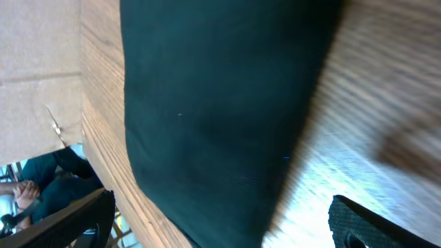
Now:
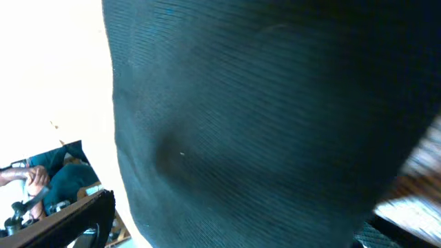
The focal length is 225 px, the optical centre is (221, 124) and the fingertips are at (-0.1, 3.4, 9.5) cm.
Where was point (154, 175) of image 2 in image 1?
[161, 142]
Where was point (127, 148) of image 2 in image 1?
[135, 128]
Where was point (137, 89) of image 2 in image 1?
[145, 80]
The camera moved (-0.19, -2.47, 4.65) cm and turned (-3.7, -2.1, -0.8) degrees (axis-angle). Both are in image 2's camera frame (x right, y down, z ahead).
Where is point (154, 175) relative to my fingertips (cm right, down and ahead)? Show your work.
In image 1: (161, 142)
Lens distortion: small
Corrected for the turn = (161, 142) rotated by (3.7, 2.1, 0.8) degrees = (170, 127)
Shift in y = 127 - 175 = -48 px
Pixels from centre = 127 - 124 = 3 px
Depth = (focal length * move down - pixels from centre * move ahead) / shift = (225 * (-2.47) - 3 * 4.65) / (-48) = (-555.75 - 13.95) / (-48) = -569.7 / (-48) = 11.9 cm
Right of the camera = (x - centre x) * depth / focal length = (154 - 221) * 11.9 / 225 = -3.5 cm
Down from the camera = (y - centre y) * depth / focal length = (175 - 124) * 11.9 / 225 = 2.7 cm
From the fingertips = (right, down, depth) - fingertips = (-3.5, 2.7, 11.9) - (-0.1, 3.4, 9.5) = (-3.4, -0.7, 2.4) cm
If I closed now, would that point be between the fingertips? no
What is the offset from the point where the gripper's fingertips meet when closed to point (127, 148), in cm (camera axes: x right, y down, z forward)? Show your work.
In image 1: (135, 128)
Lens distortion: small
Corrected for the turn = (135, 128) rotated by (3.7, 2.1, 0.8) degrees = (144, 112)
Shift in y = 112 - 148 = -36 px
Pixels from centre = 112 - 124 = -12 px
Depth = (focal length * move down - pixels from centre * move ahead) / shift = (225 * (-2.47) - (-12) * 4.65) / (-36) = (-555.75 - (-55.8)) / (-36) = -499.95 / (-36) = 13.9 cm
Right of the camera = (x - centre x) * depth / focal length = (127 - 221) * 13.9 / 225 = -5.8 cm
Down from the camera = (y - centre y) * depth / focal length = (148 - 124) * 13.9 / 225 = 1.5 cm
From the fingertips = (right, down, depth) - fingertips = (-5.8, 1.5, 13.9) - (-0.1, 3.4, 9.5) = (-5.7, -1.9, 4.4) cm
If I closed now, would that point be between the fingertips? no
